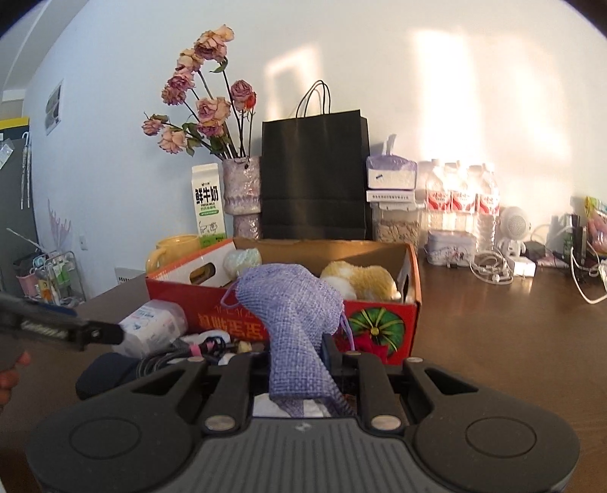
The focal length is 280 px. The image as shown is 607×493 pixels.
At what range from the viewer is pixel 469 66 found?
462 mm

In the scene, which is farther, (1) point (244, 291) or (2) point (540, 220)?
(2) point (540, 220)

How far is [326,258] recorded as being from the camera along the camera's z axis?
18.72 inches

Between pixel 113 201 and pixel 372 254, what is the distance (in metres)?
1.204

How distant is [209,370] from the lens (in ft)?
0.289

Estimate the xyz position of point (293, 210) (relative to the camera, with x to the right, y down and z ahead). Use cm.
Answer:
(-2.7, -14.8, 64.9)

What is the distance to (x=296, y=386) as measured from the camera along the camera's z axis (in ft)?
0.295

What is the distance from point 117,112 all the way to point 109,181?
0.333 m

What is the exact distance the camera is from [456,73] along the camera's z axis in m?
0.483

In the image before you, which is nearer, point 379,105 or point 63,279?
point 379,105

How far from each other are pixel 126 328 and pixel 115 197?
1111 mm

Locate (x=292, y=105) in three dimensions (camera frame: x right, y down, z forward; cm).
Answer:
(-3.2, -45.2, 66.2)

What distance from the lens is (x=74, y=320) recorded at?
15.0cm

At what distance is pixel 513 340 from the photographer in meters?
0.266

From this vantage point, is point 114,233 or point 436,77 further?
point 114,233

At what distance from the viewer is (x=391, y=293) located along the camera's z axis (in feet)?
1.146

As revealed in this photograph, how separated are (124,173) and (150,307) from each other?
1.007 metres
